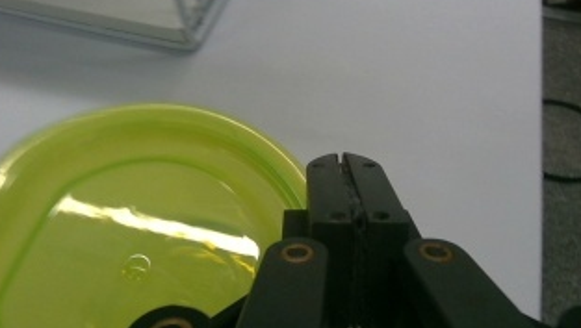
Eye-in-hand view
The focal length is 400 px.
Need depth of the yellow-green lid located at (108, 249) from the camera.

About 0.167 meters.

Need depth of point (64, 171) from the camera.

About 0.182 meters.

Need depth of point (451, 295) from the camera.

About 0.061 meters.

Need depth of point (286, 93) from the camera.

About 0.212 meters.

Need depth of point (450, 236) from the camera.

About 0.172 meters.

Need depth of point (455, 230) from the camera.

About 0.173 meters.

